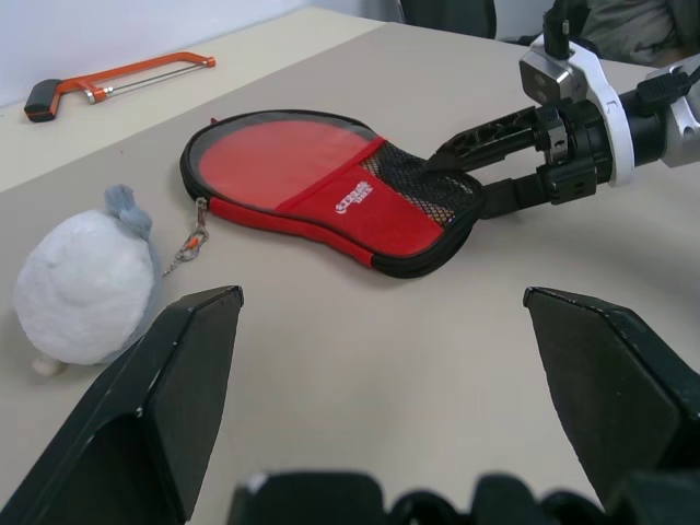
<question>From this vantage point, how far off is the point at 337,294, in mm? A rough figure will do.</question>
<answer>281</answer>
<question>Along the viewing direction, how far away is the point at 684,318, in mm? A rough figure will do.</question>
<answer>260</answer>
<question>How far is the point at 469,153 from the point at 45,193, in mm? A rough figure will do.</question>
<answer>353</answer>
<question>Please determine how far apart the point at 337,294 and the point at 684,318 are. In mm, please. A rough figure will do.</question>
<answer>212</answer>
<question>What's the camera's distance to the point at 149,480, in mm? A rough figure will do.</question>
<answer>63</answer>
<question>What is the distance between the camera and the point at 683,65, in mm? A rough figure will do.</question>
<answer>247</answer>
<question>depth of the point at 469,153
In mm, please. A rough figure will do.</question>
<answer>302</answer>
